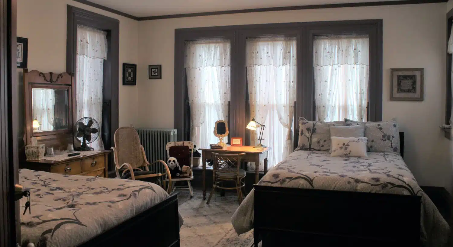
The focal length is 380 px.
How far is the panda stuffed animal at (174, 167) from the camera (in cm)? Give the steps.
Endpoints: (170, 156), (177, 176)
True size: about 28.2 cm
Size in pixels = sqrt((177 - 170)^2 + (176 - 156)^2) = 21 px
Distance = focal length * true size / size in pixels = 380 * 28.2 / 21 = 510.3 cm
